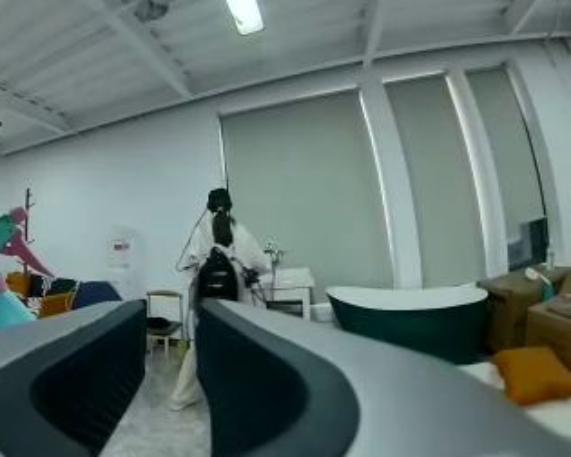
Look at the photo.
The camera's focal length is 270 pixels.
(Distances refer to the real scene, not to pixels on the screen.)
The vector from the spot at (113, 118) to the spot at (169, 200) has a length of 4.8 feet.
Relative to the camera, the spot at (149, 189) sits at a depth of 10.4 feet.
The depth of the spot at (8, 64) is 5.1 feet.
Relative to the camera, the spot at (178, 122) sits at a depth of 10.5 feet.
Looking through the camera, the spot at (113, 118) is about 9.9 feet away.
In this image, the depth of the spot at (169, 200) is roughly 10.5 feet.
